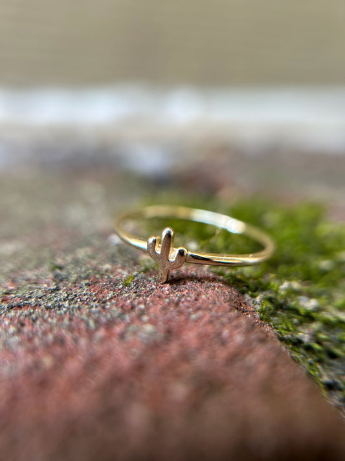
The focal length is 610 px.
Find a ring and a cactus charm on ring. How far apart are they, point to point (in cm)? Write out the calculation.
Ring: pixel (184, 254), depth ≈ 6.6 cm
Cactus charm on ring: pixel (166, 253), depth ≈ 6.6 cm
Difference across the image ≈ 0.2 cm
Depth difference = 6.6 − 6.6 = 0.0 cm
Total distance = √(difference across the image² + depth difference²) = √(0.2² + 0.0²) = 0.2 cm
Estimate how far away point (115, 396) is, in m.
0.050
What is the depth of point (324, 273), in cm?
7.8
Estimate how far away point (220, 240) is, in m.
0.080
